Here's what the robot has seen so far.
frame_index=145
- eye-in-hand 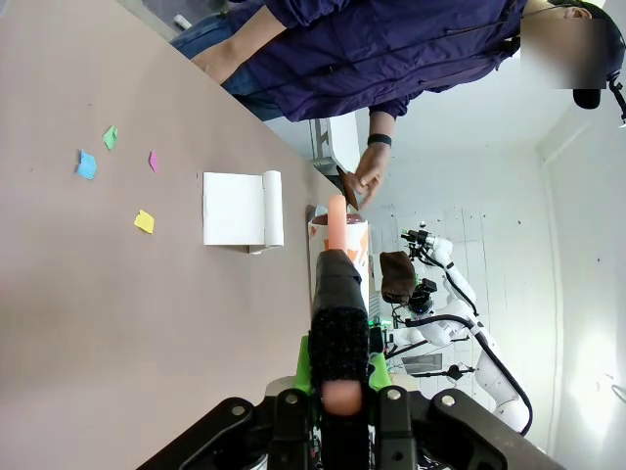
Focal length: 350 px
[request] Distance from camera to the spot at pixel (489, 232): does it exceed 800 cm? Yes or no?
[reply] no
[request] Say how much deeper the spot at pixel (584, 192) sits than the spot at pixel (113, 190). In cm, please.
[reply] about 222 cm
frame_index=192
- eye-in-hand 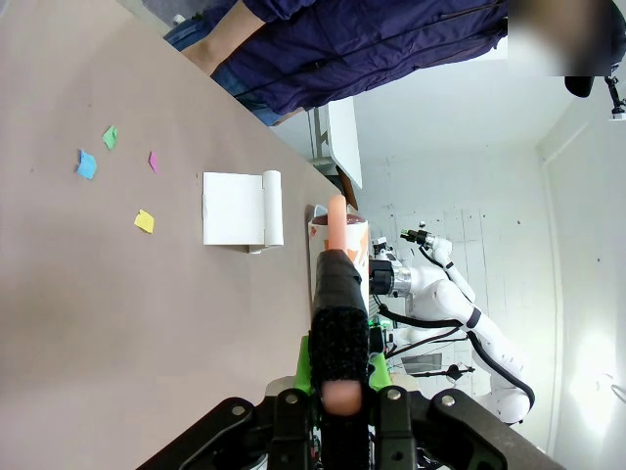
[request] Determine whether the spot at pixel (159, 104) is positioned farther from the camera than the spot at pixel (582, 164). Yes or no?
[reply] no
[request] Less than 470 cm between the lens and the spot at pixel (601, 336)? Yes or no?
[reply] yes
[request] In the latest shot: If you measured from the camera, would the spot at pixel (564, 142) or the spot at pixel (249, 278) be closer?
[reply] the spot at pixel (249, 278)
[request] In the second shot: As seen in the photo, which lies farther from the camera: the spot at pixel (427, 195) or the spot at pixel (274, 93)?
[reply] the spot at pixel (427, 195)
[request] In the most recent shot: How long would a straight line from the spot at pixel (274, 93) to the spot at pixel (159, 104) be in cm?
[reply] about 40 cm
